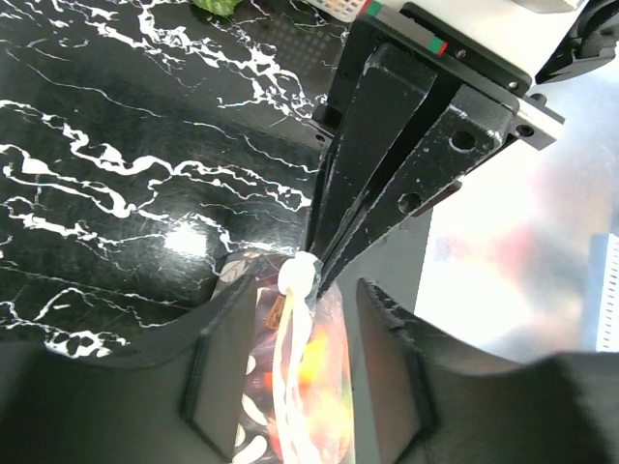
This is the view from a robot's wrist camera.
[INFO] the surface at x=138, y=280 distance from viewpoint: 13.8 inches
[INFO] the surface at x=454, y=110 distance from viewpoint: 4.5 inches
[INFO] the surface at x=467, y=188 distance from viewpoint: 19.7 inches
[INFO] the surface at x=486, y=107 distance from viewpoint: 4.6 inches
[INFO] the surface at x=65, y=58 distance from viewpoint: 13.3 inches
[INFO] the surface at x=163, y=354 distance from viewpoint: 2.7 inches
